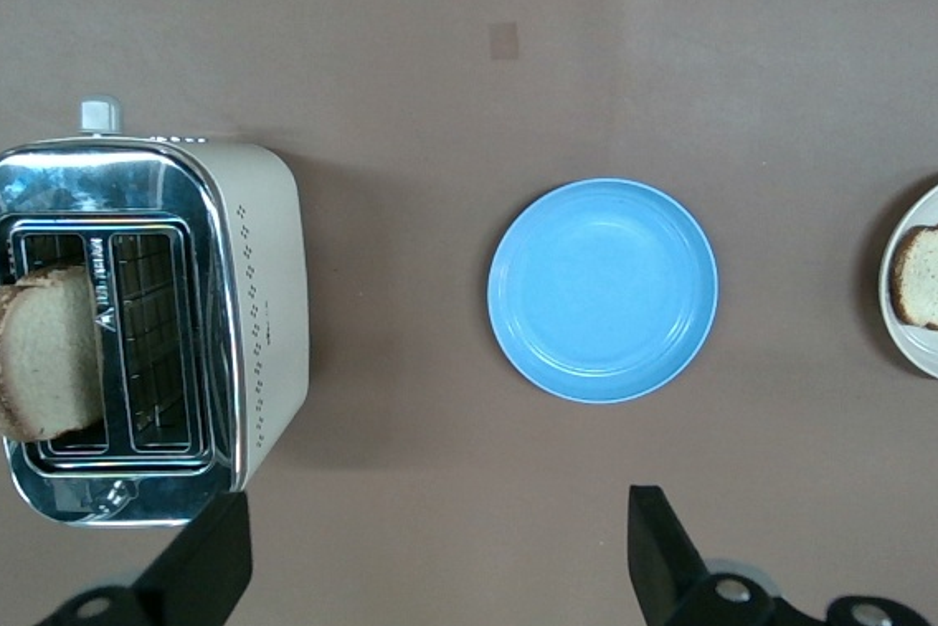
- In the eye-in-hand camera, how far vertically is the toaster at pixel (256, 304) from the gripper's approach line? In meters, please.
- 0.010 m up
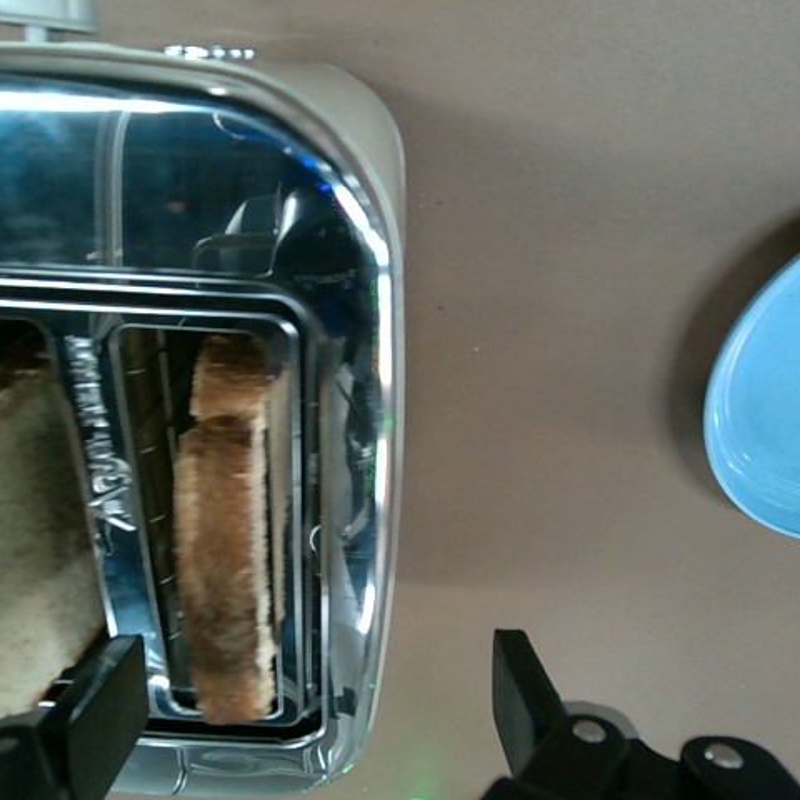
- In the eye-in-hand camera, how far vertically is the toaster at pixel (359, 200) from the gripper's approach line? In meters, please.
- 0.108 m up
